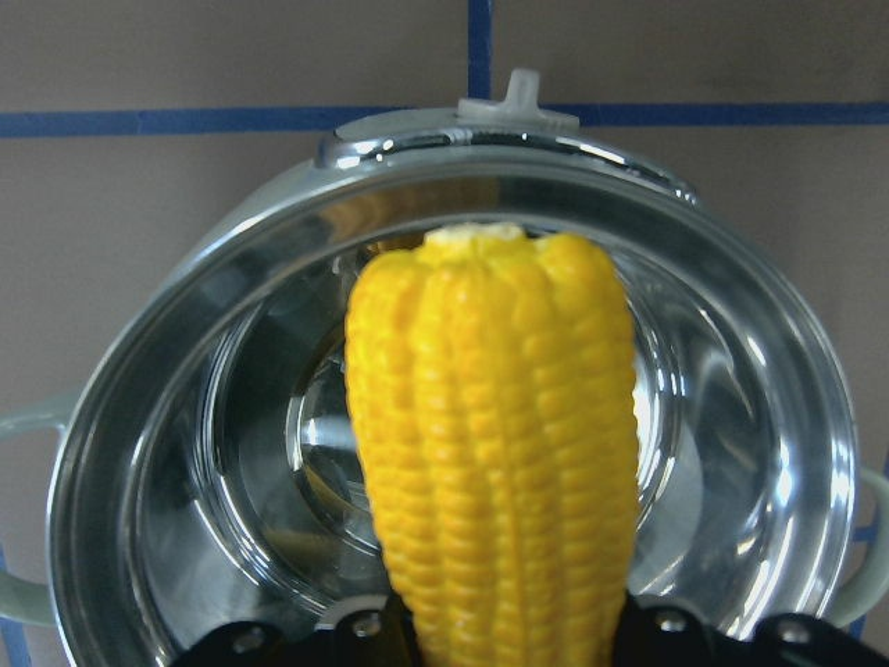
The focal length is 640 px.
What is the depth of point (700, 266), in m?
0.181
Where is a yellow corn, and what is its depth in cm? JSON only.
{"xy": [489, 334], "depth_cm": 9.8}
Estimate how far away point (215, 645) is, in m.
0.106
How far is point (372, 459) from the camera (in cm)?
10.7
